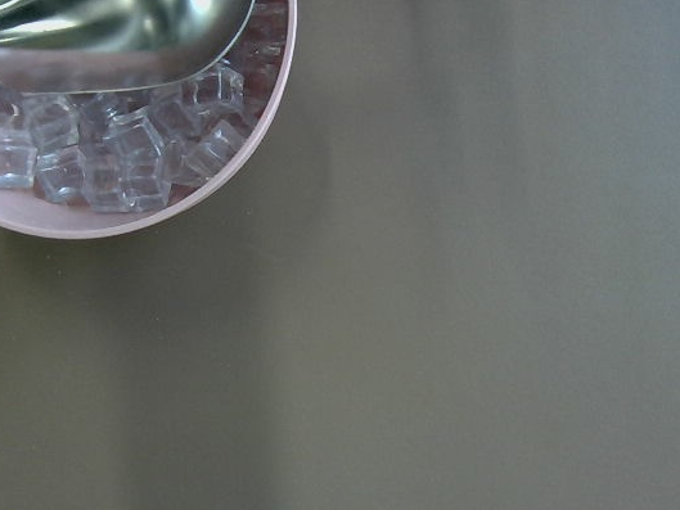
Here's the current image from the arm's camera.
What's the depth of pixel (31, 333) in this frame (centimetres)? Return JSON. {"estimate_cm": 36.3}
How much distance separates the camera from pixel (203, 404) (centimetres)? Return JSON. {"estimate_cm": 35.9}
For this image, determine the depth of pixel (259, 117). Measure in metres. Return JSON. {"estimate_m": 0.294}
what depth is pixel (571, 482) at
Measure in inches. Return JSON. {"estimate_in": 13.8}
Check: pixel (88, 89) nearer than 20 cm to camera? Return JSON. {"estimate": false}
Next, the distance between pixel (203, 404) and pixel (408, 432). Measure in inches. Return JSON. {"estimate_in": 4.9}
